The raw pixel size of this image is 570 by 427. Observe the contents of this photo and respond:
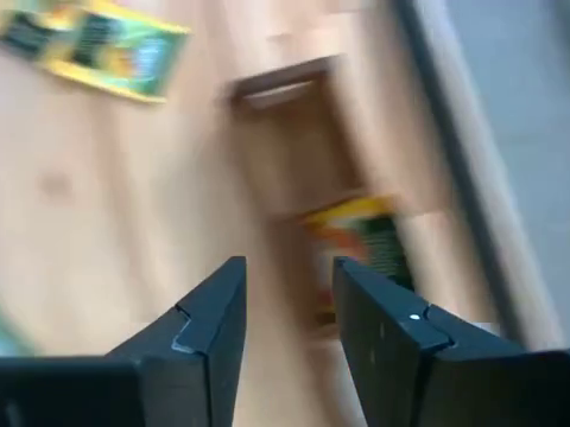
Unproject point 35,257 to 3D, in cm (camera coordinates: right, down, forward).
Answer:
(-17.1, 3.1, 25.2)

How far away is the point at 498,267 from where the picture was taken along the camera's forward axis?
0.281 m

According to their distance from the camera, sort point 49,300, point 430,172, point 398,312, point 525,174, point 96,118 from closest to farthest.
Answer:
1. point 398,312
2. point 49,300
3. point 96,118
4. point 430,172
5. point 525,174

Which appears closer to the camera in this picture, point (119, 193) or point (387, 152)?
point (119, 193)

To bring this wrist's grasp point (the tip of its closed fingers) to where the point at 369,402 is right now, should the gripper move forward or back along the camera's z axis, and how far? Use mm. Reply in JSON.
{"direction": "back", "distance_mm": 26}

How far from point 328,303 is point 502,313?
0.125 m

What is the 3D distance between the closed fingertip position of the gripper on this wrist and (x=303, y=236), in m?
0.163

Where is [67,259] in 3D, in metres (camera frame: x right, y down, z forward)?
(-0.150, 0.031, 0.255)

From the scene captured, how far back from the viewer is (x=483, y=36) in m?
1.317

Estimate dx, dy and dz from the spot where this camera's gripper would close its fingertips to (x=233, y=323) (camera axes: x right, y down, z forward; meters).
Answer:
(-0.014, 0.005, -0.032)

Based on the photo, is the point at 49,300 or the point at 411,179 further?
the point at 411,179

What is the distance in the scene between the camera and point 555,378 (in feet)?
0.132

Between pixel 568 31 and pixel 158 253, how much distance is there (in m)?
1.662

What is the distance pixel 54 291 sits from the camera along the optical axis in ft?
0.824

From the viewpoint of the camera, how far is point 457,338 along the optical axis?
0.065m

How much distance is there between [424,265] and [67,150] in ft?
0.889

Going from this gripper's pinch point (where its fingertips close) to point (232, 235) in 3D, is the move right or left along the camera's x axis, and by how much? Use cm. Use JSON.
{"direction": "left", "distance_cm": 4.1}

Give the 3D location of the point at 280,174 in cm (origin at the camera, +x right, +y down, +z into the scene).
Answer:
(-0.4, -2.8, 27.9)

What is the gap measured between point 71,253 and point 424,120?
0.277m

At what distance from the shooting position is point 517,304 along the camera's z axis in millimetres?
278

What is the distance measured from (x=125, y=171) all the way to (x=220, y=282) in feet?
0.702

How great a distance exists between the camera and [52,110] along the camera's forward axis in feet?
0.877

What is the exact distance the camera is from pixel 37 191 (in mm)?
258

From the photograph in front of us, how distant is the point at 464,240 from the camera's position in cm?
29.4

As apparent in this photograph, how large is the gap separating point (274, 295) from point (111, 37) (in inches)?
8.90

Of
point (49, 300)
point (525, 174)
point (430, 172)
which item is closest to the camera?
point (49, 300)

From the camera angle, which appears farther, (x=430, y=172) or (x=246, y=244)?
(x=430, y=172)
